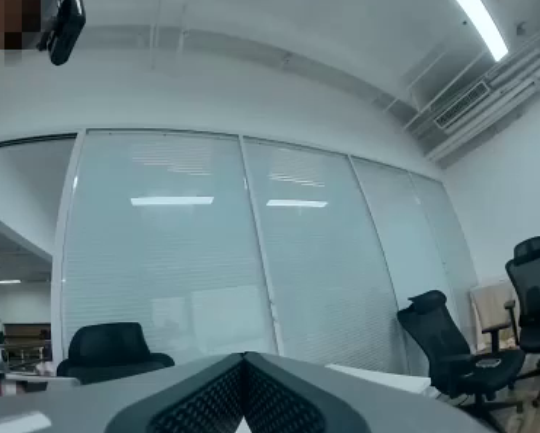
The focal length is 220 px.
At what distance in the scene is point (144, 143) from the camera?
1.285 m

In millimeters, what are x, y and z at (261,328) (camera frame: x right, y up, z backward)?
(-39, -599, -1080)

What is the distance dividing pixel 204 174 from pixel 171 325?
3.006 feet

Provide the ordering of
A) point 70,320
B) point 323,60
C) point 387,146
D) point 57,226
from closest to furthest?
point 70,320, point 57,226, point 323,60, point 387,146

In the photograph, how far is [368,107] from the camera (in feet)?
9.400

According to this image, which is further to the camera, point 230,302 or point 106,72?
point 106,72

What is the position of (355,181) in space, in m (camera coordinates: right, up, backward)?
(0.774, 0.324, -1.953)

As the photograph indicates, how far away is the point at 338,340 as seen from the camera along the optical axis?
3.993 ft

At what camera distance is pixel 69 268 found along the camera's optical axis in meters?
0.807

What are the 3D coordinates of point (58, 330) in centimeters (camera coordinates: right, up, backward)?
(-96.6, -49.5, -65.6)

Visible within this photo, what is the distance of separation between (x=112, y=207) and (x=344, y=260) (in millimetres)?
1503

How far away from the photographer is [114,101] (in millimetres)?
1326

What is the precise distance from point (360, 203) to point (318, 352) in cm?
124.2

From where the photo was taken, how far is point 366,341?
129.0 cm

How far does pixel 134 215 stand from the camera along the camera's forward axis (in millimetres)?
1069

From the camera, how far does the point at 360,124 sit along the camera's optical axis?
248.8 cm

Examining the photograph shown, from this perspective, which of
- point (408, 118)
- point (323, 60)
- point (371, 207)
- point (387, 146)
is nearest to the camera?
point (371, 207)

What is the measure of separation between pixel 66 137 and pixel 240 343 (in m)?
1.714

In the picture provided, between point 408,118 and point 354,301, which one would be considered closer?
point 354,301

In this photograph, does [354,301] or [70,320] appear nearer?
[70,320]

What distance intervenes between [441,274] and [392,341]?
1.152 m

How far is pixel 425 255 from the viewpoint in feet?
6.509

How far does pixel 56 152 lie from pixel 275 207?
5.217 feet
